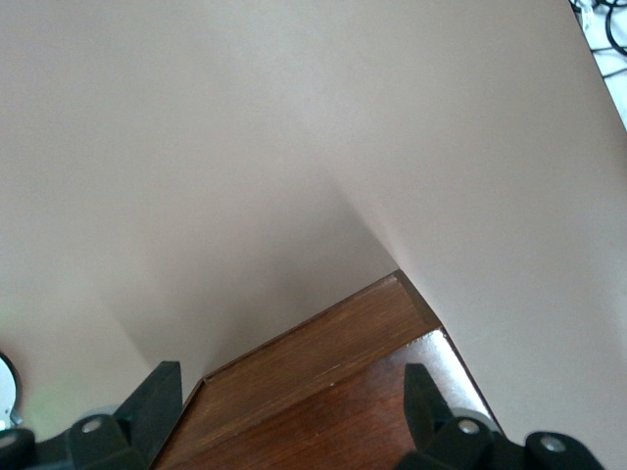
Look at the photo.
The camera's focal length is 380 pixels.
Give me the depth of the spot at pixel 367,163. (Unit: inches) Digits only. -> 20
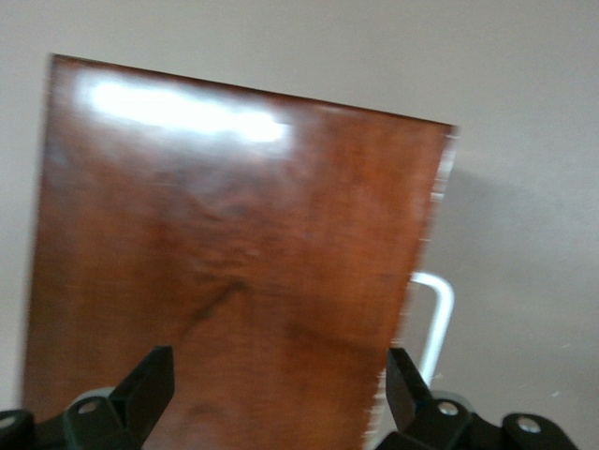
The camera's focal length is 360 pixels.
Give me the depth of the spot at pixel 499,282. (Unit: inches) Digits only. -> 15
